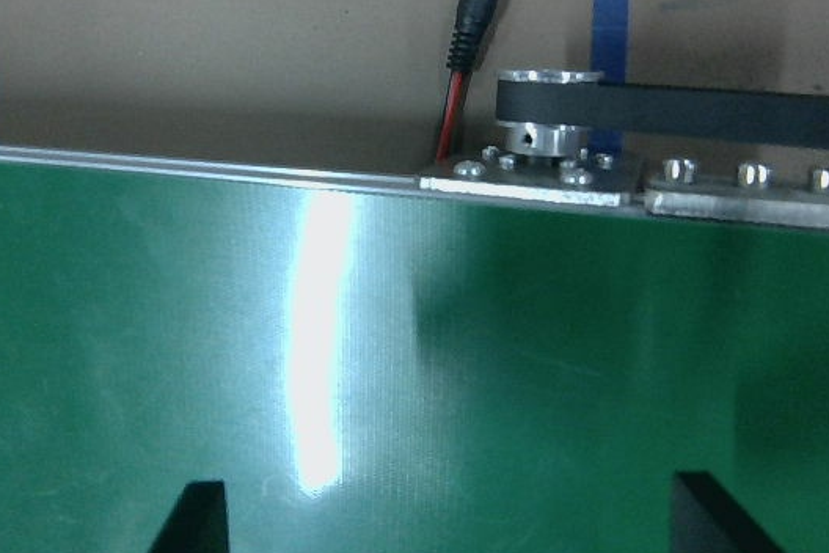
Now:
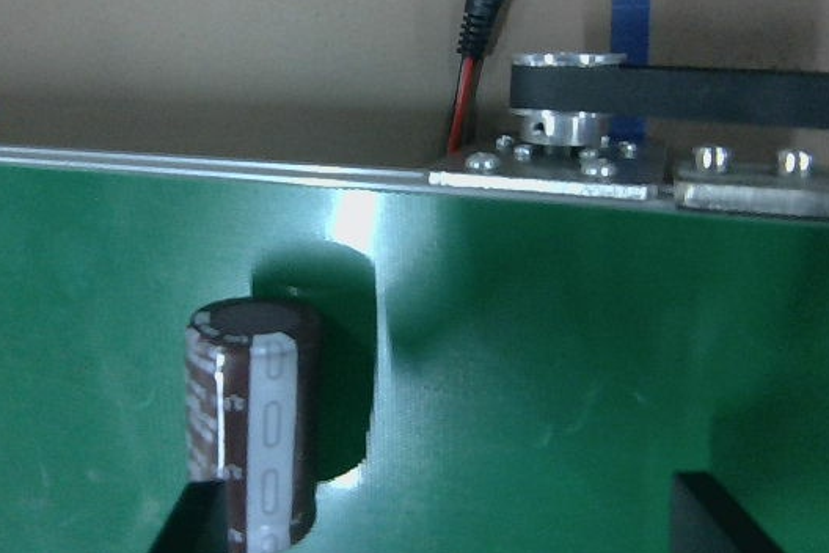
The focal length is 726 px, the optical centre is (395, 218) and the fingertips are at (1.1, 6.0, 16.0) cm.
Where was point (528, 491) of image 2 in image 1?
[507, 473]
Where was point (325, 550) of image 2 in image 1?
[313, 537]
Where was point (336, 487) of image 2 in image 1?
[325, 477]
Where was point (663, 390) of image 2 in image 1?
[630, 376]
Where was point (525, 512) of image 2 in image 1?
[504, 493]
